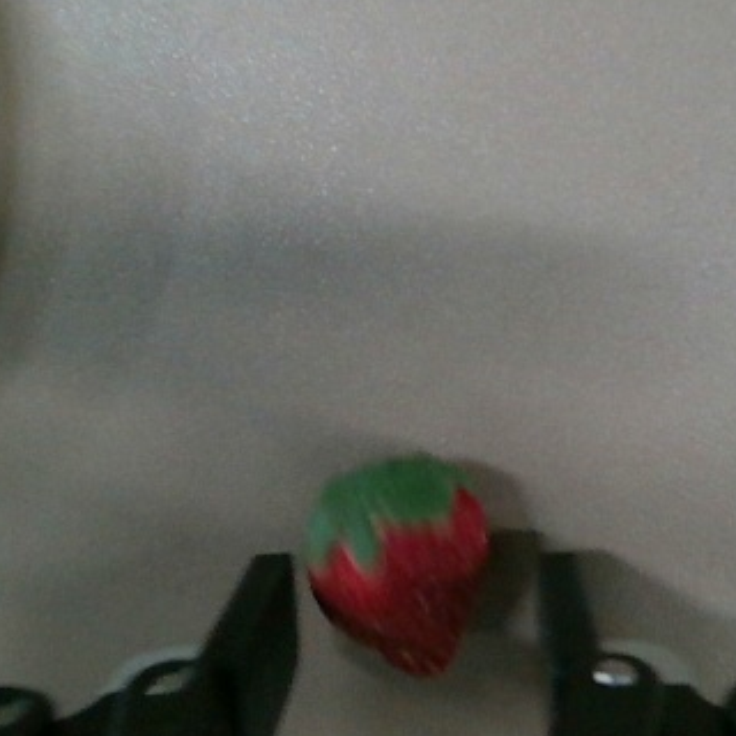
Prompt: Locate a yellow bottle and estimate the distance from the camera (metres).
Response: There isn't a yellow bottle in this view.

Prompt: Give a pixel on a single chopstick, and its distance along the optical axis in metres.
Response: I can't answer that: there isn't a single chopstick in the photo.

